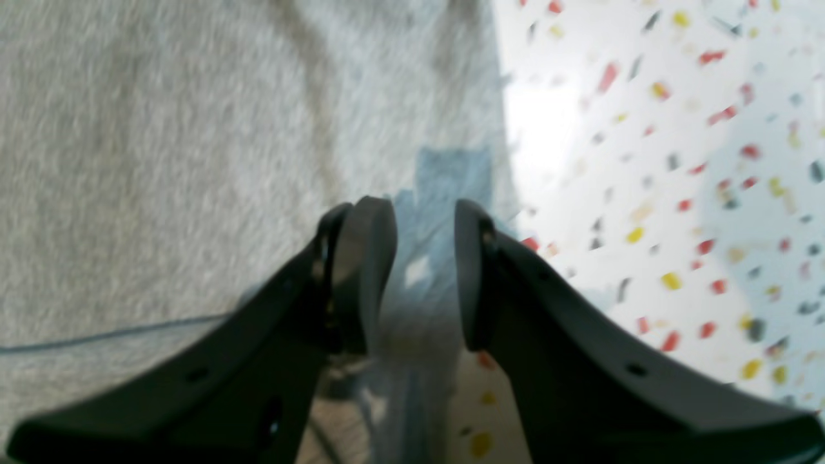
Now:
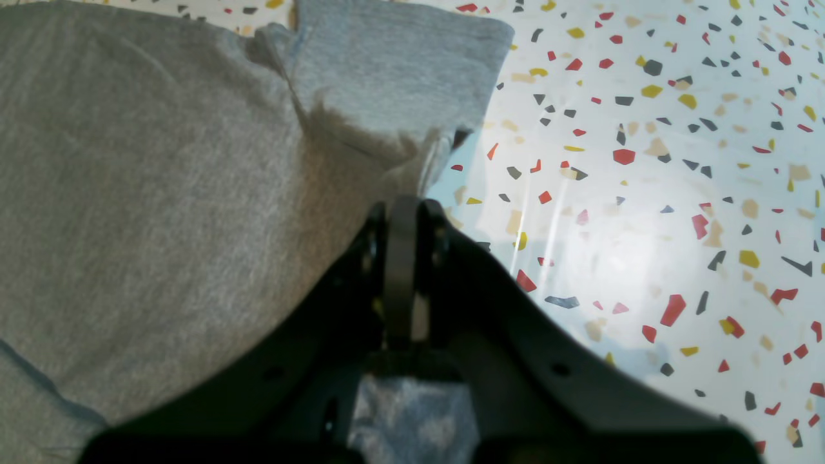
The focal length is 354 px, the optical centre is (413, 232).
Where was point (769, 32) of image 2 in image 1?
out of view
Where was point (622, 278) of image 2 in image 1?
[556, 50]
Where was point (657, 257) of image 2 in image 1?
[590, 26]
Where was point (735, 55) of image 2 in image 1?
out of view
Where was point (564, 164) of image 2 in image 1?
out of view
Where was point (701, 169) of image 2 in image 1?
out of view
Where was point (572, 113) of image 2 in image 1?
out of view
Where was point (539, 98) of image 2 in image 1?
out of view
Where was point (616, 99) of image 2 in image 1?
out of view
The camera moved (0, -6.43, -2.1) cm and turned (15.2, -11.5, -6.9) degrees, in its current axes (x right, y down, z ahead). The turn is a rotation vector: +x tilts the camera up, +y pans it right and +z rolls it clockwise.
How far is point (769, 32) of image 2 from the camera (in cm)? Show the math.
Match in image 1: out of view, so can't triangulate
Estimated depth ≈ 26.2 cm
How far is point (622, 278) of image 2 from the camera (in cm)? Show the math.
Match in image 1: (556, 50)
Lens distortion: small
Without the rotation = (556, 50) rotated by (-15.2, 11.5, 6.9) degrees = (645, 166)
Shift in y = 166 - 278 = -112 px
Pixels from centre = 166 - 232 = -66 px
Depth = (focal length × move down - pixels from centre × move ahead) / shift = (354 × (-6.43) - (-66) × (-2.1)) / (-112) = (-2276.22 - 138.6) / (-112) = -2414.82 / (-112) = 21.6 cm
